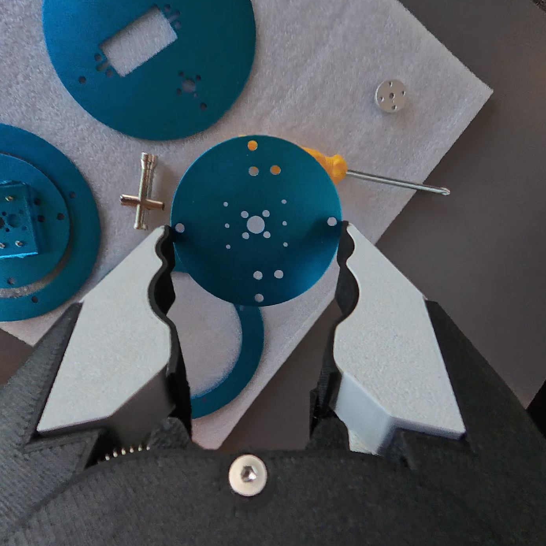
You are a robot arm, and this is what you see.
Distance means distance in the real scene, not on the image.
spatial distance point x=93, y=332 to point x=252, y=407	0.181m.
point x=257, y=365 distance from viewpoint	0.227m.
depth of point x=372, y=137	0.207m.
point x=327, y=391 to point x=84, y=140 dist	0.198m.
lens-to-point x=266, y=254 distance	0.151m.
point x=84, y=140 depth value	0.182m.
